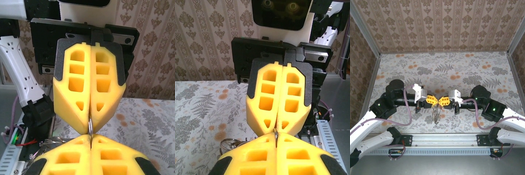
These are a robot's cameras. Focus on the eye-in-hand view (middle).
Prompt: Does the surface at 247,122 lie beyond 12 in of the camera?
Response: No

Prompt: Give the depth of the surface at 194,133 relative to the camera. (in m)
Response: 0.519 m

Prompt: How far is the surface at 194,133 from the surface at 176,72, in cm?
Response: 49.5 cm

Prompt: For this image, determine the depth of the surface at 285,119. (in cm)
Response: 10.1 cm

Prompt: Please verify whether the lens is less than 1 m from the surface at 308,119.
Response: Yes

